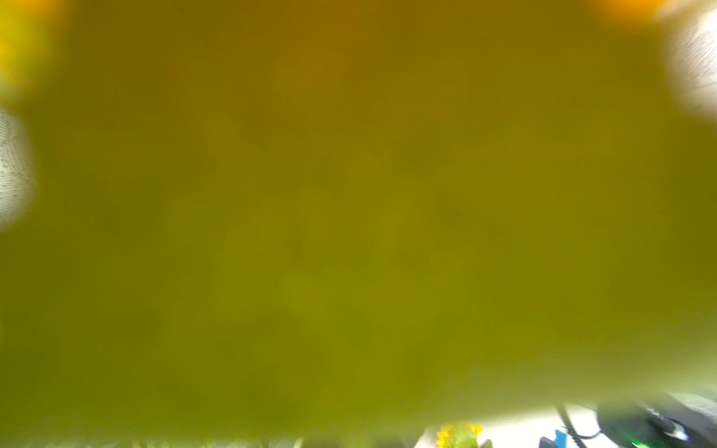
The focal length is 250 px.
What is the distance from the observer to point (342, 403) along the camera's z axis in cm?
6.4

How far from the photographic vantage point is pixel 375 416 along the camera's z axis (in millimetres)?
63
